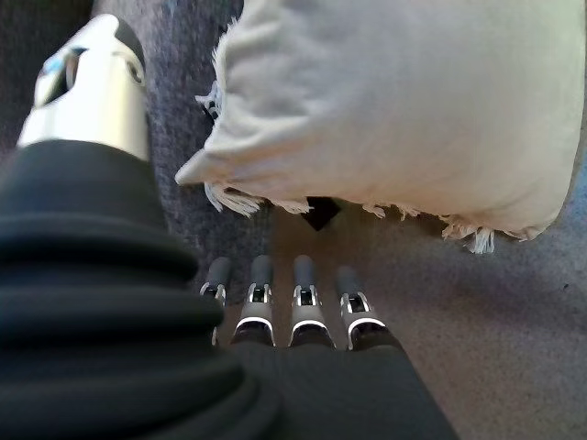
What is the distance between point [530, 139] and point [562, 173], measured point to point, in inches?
2.8 in

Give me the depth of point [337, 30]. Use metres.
0.162 m

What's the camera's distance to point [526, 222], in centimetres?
28.6 cm

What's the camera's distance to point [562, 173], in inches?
9.7 in

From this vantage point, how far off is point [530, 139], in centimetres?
21.6 cm

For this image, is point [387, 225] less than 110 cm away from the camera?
yep

